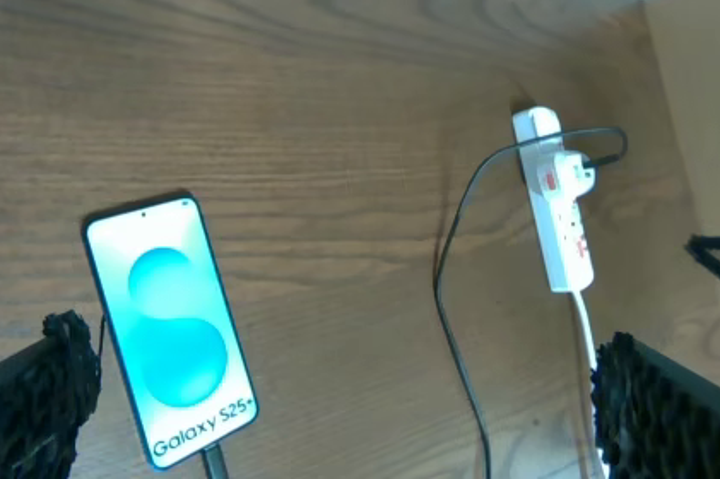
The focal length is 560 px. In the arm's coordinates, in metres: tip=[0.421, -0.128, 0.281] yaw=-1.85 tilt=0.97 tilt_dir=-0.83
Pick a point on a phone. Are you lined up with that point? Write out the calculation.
Phone: pixel (146, 238)
Going straight down, the gripper lands at: (39, 355)
Gap right in the picture ≈ 0.048 m
Gap up in the picture ≈ 0.071 m
Picture right, in the arm's axes = (cos(yaw), sin(yaw)) = (cos(-1.85), sin(-1.85)) = (-0.276, -0.961)
Picture up, in the arm's axes = (-sin(yaw), cos(yaw)) = (0.961, -0.276)
Move = gap right · picture right + gap up · picture up = 0.048 · (-0.276, -0.961) + 0.071 · (0.961, -0.276) = (0.055, -0.066) m
Target = tip + move = (0.421, -0.128) + (0.055, -0.066) = (0.476, -0.194) m
Length of the move = √(0.055² + (-0.066)²) = 0.086 m
Lined up (within 0.02 m)? 0.086 ≥ 0.02, so no
